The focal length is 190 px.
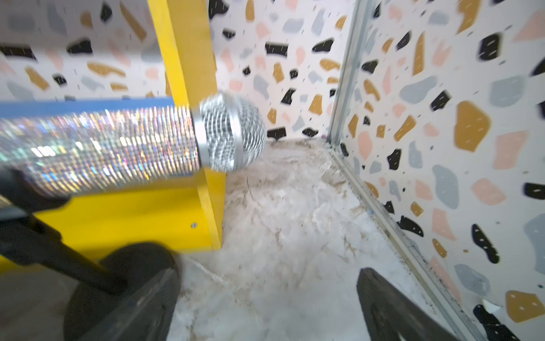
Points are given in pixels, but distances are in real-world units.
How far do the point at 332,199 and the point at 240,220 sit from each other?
0.175 meters

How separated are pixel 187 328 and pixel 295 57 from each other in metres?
0.491

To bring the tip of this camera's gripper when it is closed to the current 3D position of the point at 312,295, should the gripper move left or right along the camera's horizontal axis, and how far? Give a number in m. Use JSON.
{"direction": "right", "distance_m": 0.053}

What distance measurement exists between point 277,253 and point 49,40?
54.0 cm

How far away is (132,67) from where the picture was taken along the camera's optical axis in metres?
0.389

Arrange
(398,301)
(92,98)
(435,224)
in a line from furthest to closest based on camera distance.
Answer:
(92,98) → (435,224) → (398,301)

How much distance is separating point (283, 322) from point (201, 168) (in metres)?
0.194

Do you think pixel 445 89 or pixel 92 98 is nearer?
pixel 445 89

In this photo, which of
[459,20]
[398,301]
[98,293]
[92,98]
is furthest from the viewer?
[92,98]

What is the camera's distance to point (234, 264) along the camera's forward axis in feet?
0.862

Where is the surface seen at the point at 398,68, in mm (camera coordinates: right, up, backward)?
(239, 171, -349)

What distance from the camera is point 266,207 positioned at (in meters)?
0.342

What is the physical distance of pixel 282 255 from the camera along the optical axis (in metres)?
0.274

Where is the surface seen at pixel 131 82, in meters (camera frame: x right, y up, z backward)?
(-0.293, 0.173, -0.406)

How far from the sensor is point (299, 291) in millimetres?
239

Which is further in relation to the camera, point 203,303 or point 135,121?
point 203,303

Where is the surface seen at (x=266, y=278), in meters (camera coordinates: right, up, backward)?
(-0.002, -0.133, -0.250)

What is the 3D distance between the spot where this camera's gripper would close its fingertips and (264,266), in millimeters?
182

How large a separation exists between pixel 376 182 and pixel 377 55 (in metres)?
0.249

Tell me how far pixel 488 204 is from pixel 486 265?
0.241 ft

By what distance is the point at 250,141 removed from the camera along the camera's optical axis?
122 millimetres

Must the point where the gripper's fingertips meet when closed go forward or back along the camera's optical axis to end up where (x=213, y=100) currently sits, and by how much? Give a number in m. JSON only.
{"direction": "forward", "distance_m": 0.024}

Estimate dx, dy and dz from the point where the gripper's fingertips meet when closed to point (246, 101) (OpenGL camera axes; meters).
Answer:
(-0.016, 0.093, -0.034)

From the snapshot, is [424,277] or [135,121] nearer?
[135,121]

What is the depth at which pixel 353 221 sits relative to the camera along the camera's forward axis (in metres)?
0.322

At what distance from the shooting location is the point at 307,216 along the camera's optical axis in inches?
12.95

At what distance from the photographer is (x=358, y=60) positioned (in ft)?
1.449
